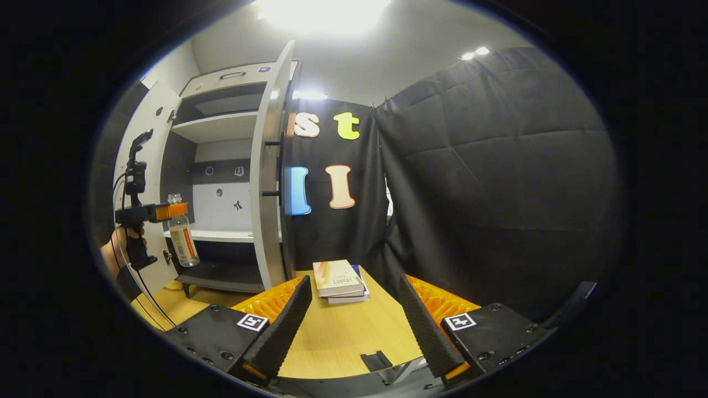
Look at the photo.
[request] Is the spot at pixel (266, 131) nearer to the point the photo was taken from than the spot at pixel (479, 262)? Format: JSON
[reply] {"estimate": true}
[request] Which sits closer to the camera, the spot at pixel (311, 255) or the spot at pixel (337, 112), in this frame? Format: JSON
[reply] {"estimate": "spot at pixel (311, 255)"}
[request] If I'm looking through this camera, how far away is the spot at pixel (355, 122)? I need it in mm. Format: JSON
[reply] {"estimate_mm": 1262}
